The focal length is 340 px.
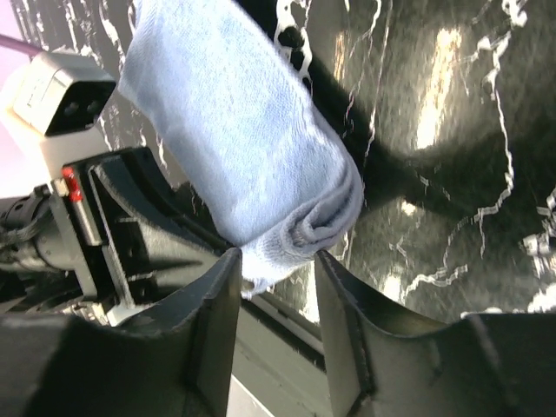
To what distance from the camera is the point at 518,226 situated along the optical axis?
12.9cm

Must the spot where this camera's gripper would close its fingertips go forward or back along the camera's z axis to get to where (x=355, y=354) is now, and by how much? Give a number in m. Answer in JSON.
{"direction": "back", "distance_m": 0.081}

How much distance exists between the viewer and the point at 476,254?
14.4 centimetres

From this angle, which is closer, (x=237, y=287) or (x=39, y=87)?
(x=237, y=287)

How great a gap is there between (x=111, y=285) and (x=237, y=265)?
135 mm

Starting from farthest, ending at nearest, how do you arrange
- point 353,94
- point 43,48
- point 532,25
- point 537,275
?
point 43,48
point 353,94
point 537,275
point 532,25

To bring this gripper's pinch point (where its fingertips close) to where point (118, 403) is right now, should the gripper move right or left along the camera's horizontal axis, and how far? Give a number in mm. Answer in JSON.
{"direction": "left", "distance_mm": 19}

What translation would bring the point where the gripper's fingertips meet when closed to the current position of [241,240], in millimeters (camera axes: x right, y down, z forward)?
(-24, -1, 71)

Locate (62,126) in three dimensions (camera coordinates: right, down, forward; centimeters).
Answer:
(-13.2, -5.2, 20.2)

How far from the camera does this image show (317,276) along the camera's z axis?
0.437 ft

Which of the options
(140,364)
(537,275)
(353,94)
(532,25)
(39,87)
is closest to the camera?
(140,364)

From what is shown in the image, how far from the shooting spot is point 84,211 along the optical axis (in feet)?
0.650

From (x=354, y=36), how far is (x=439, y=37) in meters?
0.037

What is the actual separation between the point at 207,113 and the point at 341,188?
0.335 feet

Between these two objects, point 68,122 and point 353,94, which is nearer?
point 353,94

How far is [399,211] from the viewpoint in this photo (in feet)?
0.536

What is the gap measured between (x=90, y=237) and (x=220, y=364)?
150mm

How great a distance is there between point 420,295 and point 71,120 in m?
0.224

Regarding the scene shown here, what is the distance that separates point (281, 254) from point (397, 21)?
0.113m

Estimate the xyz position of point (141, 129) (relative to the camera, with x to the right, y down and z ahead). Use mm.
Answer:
(-137, -80, 330)

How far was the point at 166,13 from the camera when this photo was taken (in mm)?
204

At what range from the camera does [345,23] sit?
0.147 metres

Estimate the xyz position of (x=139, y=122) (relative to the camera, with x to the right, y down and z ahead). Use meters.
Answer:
(-0.137, -0.086, 0.327)

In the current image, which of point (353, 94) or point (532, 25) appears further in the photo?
point (353, 94)

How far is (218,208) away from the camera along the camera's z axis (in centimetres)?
22.8

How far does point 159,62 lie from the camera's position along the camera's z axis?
0.217 meters

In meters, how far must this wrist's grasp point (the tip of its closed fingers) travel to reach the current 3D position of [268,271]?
0.039
